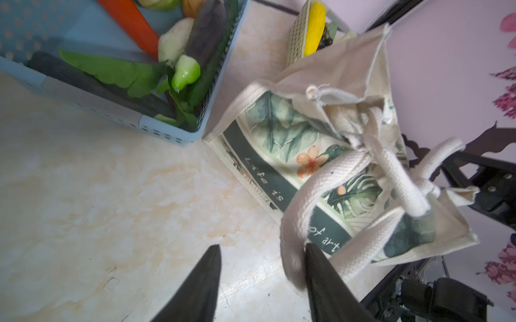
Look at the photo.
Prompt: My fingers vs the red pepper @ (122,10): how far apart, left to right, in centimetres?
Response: 18.5 cm left, more or less.

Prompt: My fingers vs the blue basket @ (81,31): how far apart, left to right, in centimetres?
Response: 23.8 cm left, more or less.

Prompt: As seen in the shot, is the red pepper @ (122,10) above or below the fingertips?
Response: In the shot, the red pepper @ (122,10) is above the fingertips.

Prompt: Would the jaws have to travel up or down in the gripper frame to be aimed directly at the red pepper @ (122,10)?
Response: Move up.

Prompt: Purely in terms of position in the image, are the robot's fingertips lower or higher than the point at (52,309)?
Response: In the image, the robot's fingertips appear higher than the point at (52,309).

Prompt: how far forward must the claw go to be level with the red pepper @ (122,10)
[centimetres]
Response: 24.1 cm along the approach axis.

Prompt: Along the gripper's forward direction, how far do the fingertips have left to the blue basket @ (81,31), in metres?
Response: Looks like 0.226 m.

